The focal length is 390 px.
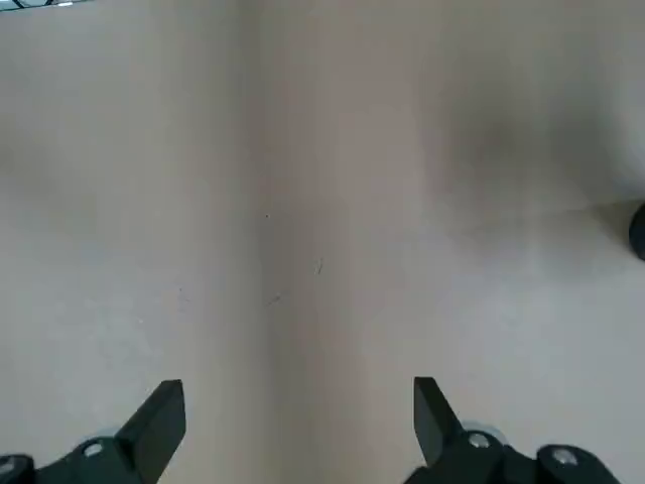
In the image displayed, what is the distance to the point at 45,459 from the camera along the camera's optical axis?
55.5 centimetres

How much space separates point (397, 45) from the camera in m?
0.501

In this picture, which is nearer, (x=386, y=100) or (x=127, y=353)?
(x=386, y=100)

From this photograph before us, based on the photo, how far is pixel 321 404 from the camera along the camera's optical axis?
21.44 inches

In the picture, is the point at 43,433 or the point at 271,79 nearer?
the point at 271,79

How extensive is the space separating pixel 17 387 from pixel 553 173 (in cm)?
79.4

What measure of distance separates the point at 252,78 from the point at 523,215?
40.1cm

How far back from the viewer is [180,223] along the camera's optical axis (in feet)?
1.721

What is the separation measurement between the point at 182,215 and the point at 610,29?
60.3 centimetres

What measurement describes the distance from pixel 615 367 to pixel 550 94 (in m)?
0.382

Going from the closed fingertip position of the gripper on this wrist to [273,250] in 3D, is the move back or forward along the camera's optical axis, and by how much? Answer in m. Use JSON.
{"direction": "forward", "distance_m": 0.371}

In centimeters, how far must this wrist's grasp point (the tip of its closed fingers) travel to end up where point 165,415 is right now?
5.3

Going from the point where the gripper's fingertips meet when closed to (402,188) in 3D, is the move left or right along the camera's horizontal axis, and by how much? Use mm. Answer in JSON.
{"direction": "right", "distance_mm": 113}

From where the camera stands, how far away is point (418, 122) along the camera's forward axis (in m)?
0.509

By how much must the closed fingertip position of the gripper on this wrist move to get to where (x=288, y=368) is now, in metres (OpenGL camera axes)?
(-0.040, -0.119, -0.385)

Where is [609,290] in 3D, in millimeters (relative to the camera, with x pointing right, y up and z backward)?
(387, -64, -525)

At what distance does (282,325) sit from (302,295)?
0.049m

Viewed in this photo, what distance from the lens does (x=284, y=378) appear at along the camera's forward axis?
0.542 metres

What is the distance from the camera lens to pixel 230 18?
50.0 cm

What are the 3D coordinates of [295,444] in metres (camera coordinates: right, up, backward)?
(-0.040, -0.284, -0.550)

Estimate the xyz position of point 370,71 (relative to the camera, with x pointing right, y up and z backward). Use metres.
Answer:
(0.060, 0.224, -0.504)

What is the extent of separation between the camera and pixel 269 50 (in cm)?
50.3

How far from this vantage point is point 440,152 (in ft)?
1.679

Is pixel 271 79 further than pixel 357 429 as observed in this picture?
No

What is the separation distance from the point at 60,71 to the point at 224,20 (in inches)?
8.88
